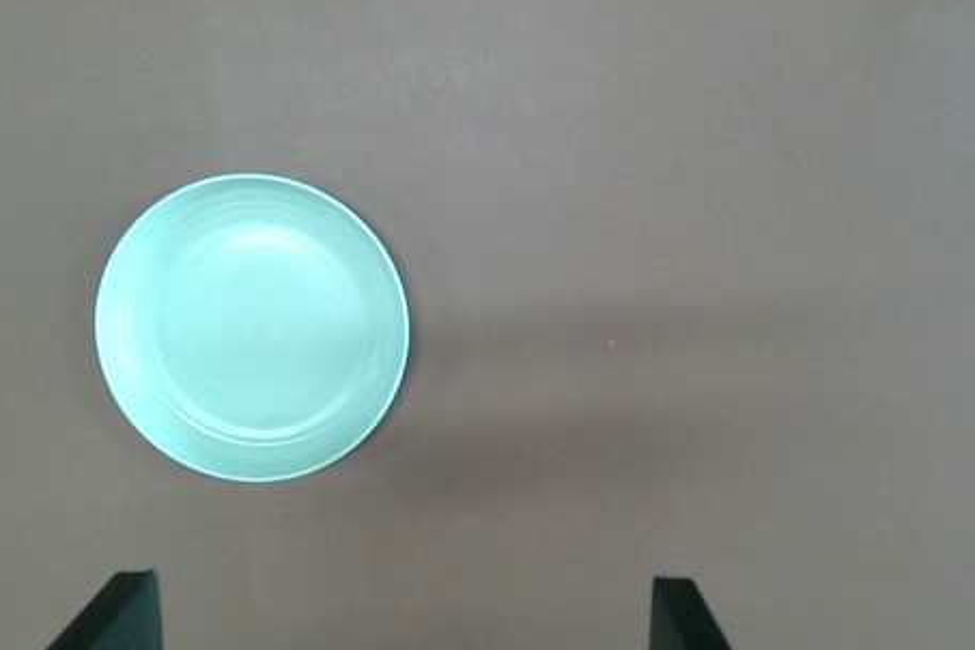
(1) narrower than 9.5 centimeters, the blue plate? Reply YES or NO.
Solution: NO
(2) For this image, determine the depth of the blue plate. [centimetres]
Solution: ~54.5 centimeters
